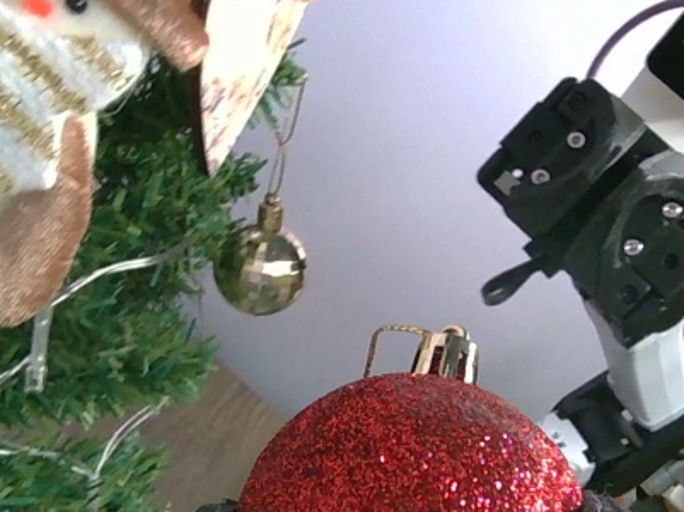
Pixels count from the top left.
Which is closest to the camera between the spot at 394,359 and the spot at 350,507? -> the spot at 350,507
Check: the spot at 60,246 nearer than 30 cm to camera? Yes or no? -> yes
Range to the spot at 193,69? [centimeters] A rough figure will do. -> approx. 18 cm
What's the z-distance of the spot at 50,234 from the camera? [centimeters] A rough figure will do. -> approx. 17 cm
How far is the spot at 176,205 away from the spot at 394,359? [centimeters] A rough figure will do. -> approx. 65 cm
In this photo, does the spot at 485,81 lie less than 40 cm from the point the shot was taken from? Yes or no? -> no
